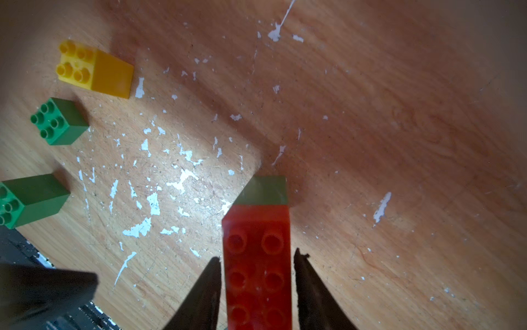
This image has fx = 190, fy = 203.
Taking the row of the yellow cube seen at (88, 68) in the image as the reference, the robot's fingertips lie below it.
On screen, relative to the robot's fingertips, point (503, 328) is lower.
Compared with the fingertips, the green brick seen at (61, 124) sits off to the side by 192 millimetres left.
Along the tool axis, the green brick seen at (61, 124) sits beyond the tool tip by 110 millimetres.
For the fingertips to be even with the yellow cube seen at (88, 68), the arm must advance 103 millimetres.
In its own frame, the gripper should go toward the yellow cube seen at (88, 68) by 140 millimetres left and 84 millimetres up.
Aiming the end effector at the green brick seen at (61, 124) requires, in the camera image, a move up.
